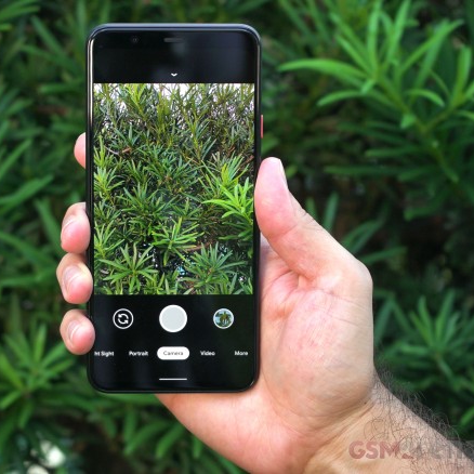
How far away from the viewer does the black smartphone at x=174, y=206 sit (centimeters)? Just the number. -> 67.1
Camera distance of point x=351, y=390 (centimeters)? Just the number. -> 67.0
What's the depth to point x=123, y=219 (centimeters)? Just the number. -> 67.4
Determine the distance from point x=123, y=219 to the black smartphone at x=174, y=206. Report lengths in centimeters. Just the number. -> 2.3
